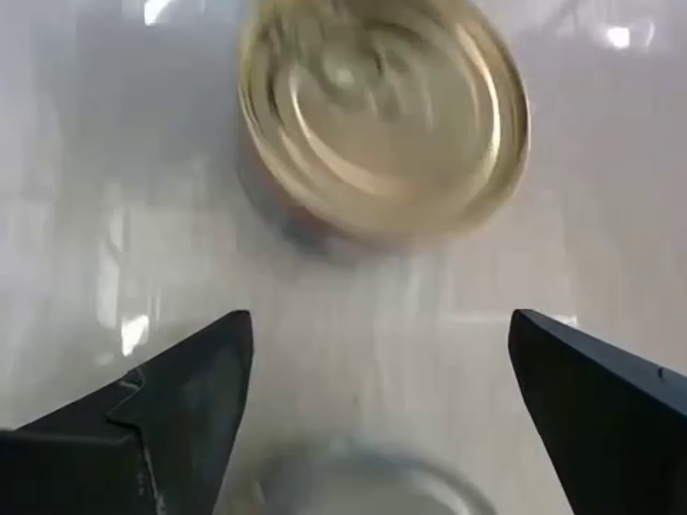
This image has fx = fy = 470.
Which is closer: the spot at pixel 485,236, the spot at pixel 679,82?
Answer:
The spot at pixel 485,236
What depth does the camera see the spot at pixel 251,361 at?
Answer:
4.1in
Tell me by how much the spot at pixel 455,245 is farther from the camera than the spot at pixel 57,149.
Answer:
1.4in
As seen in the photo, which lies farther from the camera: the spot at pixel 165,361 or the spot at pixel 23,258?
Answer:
The spot at pixel 23,258
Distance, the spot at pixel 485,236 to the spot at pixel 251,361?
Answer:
4.5in
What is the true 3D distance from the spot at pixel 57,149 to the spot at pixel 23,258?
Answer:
1.4in
